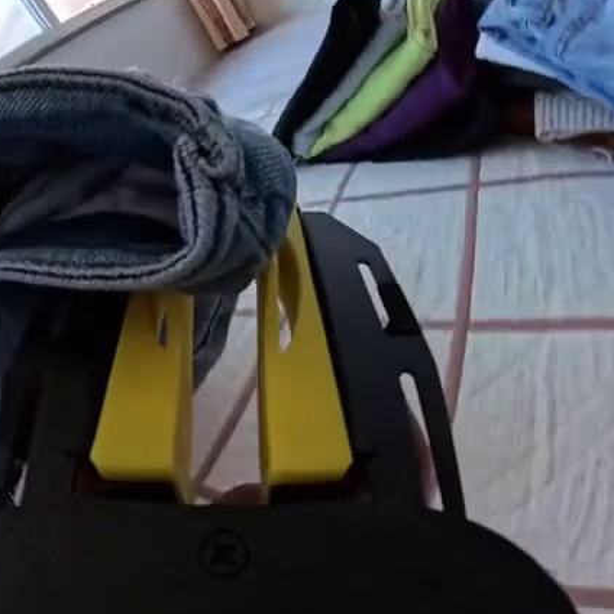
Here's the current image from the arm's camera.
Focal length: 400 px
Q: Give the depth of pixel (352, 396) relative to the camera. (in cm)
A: 7.5 centimetres or so.
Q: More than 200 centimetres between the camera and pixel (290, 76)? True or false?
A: false
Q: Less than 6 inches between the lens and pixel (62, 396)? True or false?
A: true
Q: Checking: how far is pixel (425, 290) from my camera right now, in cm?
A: Roughly 37.9 centimetres.
